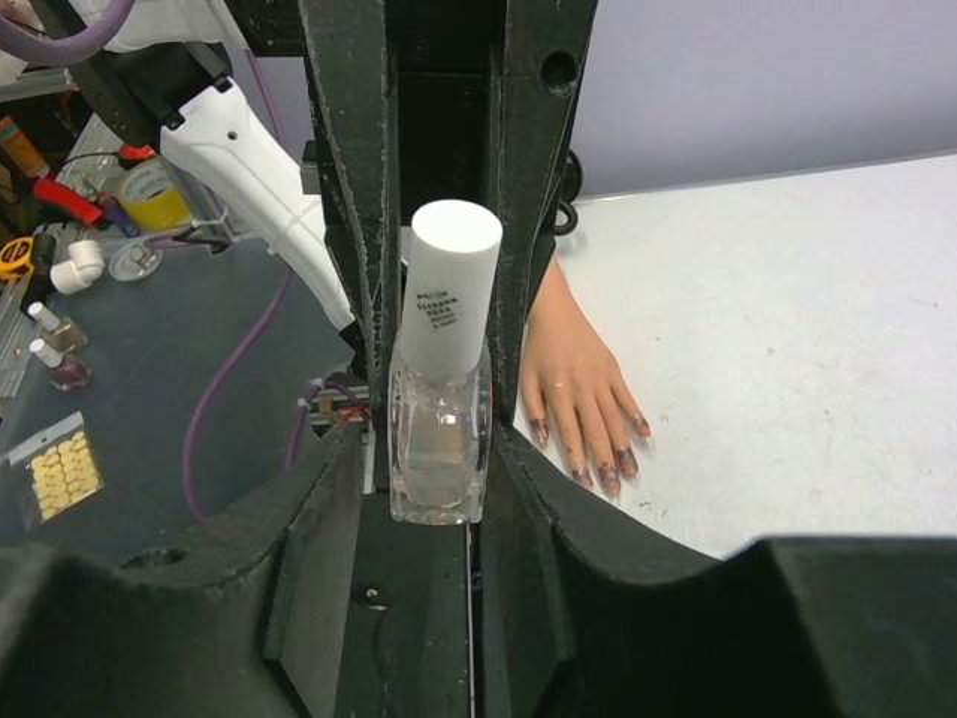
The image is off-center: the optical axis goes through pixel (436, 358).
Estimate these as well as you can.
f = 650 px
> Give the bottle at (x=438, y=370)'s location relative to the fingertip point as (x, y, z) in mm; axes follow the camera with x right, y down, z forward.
(3, -16, -29)
